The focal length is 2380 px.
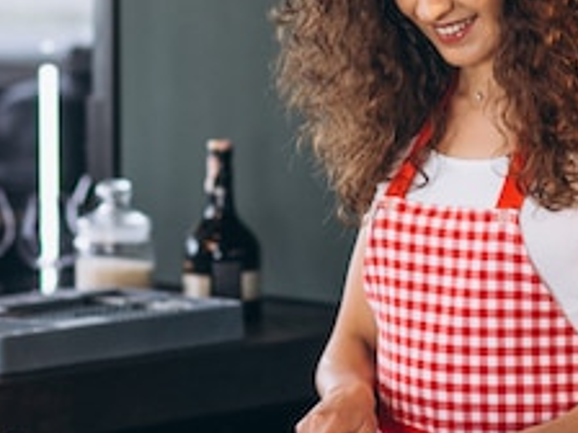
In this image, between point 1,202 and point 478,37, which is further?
point 1,202

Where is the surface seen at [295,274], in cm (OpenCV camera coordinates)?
(1, 10, 408)

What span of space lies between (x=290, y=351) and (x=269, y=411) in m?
0.10

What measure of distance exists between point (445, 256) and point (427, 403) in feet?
0.56

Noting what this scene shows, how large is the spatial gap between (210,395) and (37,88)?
2.20 m

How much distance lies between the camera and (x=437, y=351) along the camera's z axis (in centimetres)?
268

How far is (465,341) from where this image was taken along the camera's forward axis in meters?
2.67

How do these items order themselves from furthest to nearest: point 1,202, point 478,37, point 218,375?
point 1,202 → point 218,375 → point 478,37

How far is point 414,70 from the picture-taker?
2.79m

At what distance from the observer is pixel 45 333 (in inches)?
130

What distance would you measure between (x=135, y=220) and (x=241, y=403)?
0.54 meters

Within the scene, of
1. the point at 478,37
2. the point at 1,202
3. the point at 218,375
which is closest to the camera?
the point at 478,37

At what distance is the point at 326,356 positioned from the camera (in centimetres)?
281

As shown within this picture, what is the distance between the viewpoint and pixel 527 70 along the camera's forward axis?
2635 millimetres

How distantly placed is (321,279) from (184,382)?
0.62 m

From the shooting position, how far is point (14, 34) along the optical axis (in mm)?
5585

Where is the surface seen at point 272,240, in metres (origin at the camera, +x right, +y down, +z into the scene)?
(-0.03, 0.04, 4.10)

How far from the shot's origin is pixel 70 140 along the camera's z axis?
552 cm

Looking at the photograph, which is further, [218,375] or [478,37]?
[218,375]

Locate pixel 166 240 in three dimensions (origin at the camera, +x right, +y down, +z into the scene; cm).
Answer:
(-22, 4, 427)

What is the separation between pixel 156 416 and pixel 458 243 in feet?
2.92

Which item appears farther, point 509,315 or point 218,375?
point 218,375

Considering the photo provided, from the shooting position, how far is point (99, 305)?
3.59m
